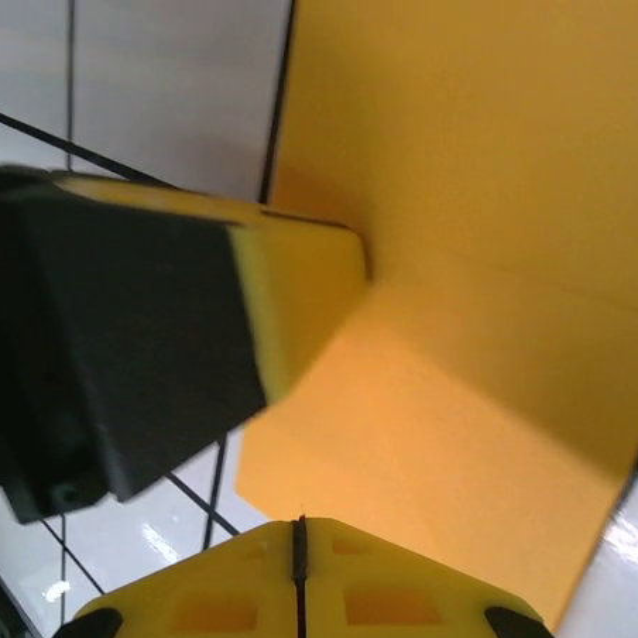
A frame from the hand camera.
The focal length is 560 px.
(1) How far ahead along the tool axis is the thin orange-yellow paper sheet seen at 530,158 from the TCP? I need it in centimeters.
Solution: Still 3.8 centimeters.
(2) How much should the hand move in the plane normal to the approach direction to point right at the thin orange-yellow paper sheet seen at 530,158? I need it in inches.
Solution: The alignment correction needed for the thin orange-yellow paper sheet seen at 530,158 in the end effector's frame is 1.6 inches right and 2.3 inches up.
